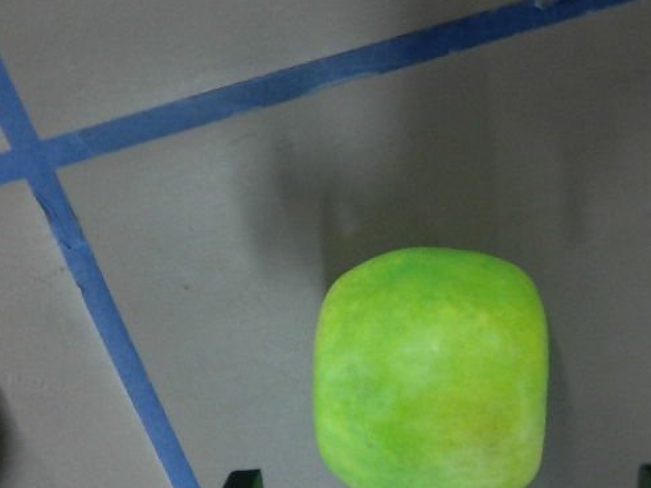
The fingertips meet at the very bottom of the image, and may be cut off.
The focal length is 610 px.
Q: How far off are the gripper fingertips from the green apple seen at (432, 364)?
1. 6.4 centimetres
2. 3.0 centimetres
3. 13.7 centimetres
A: 2
